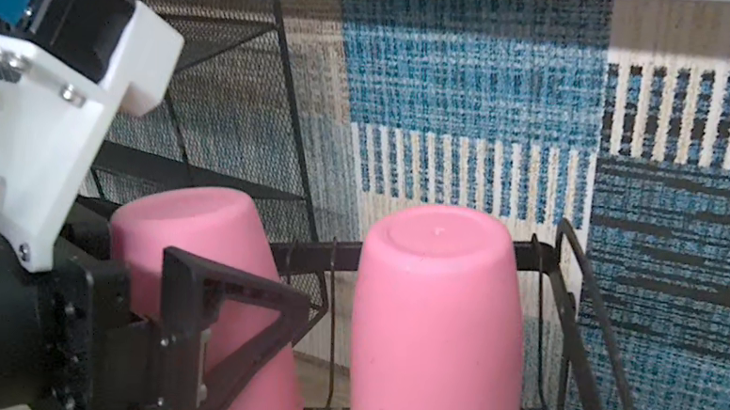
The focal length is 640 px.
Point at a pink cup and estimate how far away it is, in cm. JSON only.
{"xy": [438, 309], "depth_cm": 23.5}
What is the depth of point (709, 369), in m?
0.501
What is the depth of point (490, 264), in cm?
23.6
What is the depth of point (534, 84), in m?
0.466
